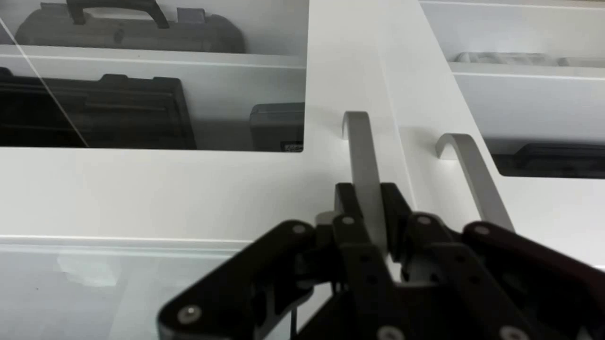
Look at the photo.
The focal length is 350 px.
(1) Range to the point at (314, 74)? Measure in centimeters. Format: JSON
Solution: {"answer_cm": 28.1}
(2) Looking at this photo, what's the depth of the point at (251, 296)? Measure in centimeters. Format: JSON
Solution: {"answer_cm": 9.2}
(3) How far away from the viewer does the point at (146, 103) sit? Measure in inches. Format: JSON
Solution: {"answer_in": 15.5}
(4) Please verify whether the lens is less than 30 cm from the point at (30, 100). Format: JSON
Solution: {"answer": false}
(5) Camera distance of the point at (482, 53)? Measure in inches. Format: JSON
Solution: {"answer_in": 23.9}
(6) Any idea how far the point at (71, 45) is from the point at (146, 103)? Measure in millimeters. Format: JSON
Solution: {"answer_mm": 223}
